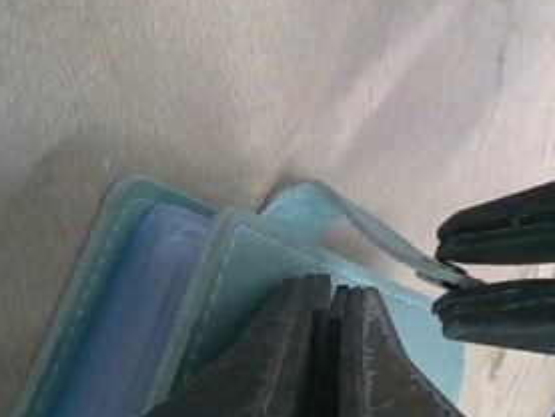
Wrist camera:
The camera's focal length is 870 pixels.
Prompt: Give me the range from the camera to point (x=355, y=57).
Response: 19.1 centimetres

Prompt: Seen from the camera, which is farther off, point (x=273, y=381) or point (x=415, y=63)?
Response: point (x=415, y=63)

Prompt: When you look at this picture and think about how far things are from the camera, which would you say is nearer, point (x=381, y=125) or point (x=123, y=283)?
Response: point (x=123, y=283)

